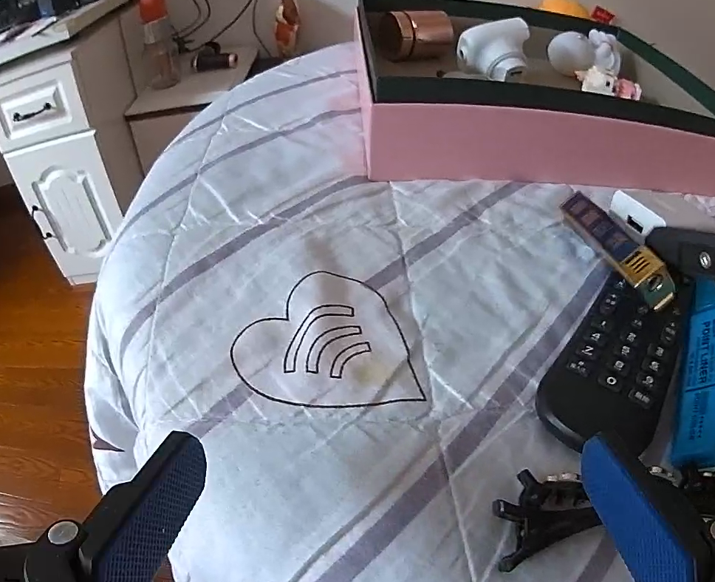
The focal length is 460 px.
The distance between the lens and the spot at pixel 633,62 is 36 cm.
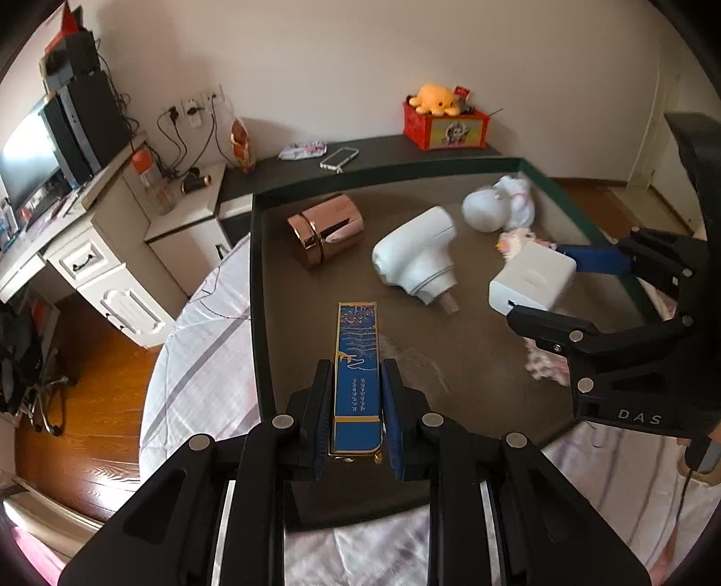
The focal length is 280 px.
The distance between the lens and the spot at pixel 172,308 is 91 cm.
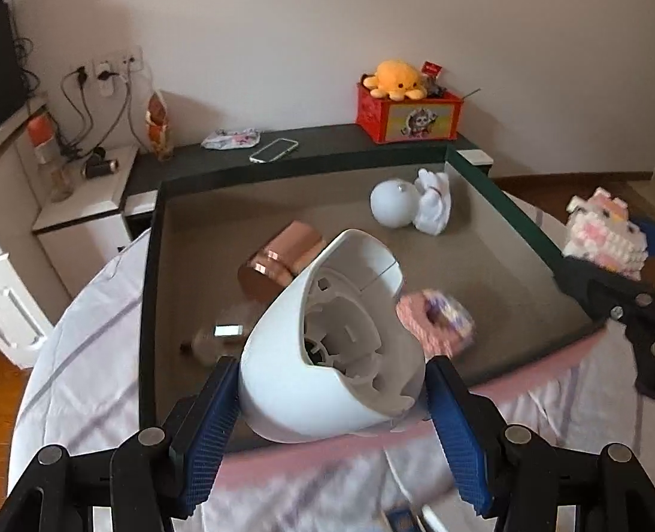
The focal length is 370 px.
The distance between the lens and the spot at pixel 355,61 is 115 cm.
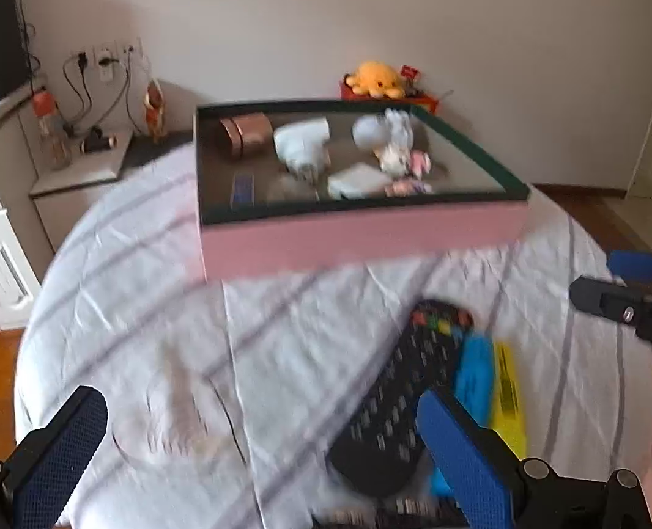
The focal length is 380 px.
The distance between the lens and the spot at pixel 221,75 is 119 cm.
